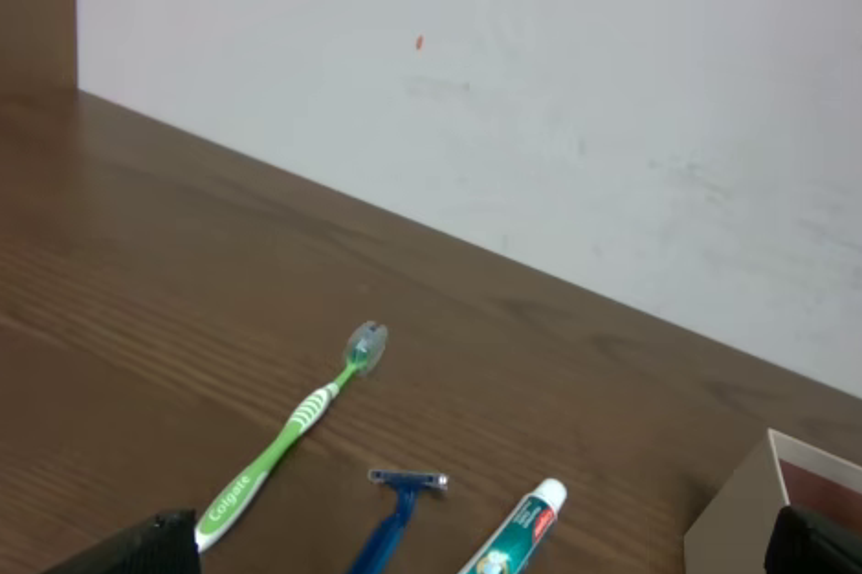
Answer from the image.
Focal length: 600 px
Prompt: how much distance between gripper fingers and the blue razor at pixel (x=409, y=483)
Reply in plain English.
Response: The gap between the jaw tips and the blue razor at pixel (x=409, y=483) is about 23.8 centimeters.

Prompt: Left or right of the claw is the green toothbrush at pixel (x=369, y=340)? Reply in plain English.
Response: The green toothbrush at pixel (x=369, y=340) lies to the gripper's left.

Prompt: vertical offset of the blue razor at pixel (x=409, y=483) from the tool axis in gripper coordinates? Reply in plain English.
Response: In the gripper's own frame, the vertical correction needed to align with the blue razor at pixel (x=409, y=483) is 14.5 centimeters down.

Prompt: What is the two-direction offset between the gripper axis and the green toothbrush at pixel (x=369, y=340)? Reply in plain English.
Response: Aligning the claw with the green toothbrush at pixel (x=369, y=340) in the tool frame takes 6.9 centimeters left and 10.7 centimeters down.

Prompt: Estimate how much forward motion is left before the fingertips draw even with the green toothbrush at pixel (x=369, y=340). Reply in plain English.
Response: The remaining forward travel before the fingers are even with the green toothbrush at pixel (x=369, y=340) is 28.3 centimeters.

